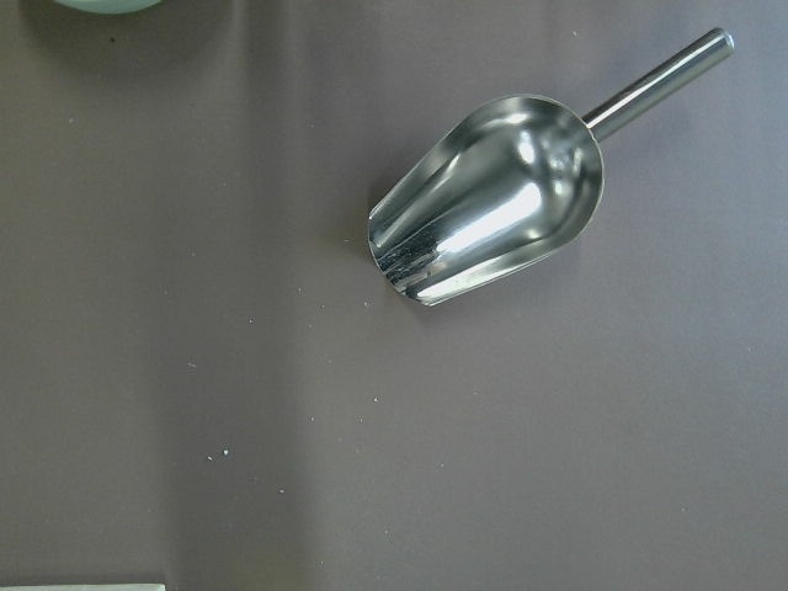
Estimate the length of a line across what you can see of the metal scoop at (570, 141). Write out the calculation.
Real size ≈ 24.4 cm
Opposite edges: (383, 273), (727, 32)
Size in the image = √((727 - 383)² + (273 - 32)²) = 420 px
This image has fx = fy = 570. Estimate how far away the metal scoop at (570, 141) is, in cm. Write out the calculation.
Depth = focal length × real size / size in the image = 570 × 24.4 / 420 = 33.1 cm
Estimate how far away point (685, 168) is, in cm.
37.8
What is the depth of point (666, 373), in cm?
37.8
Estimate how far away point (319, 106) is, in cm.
37.0
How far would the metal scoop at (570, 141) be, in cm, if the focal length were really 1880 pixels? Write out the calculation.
Depth = focal length × real size / size in the image = 1880 × 24.4 / 420 = 109.2 cm
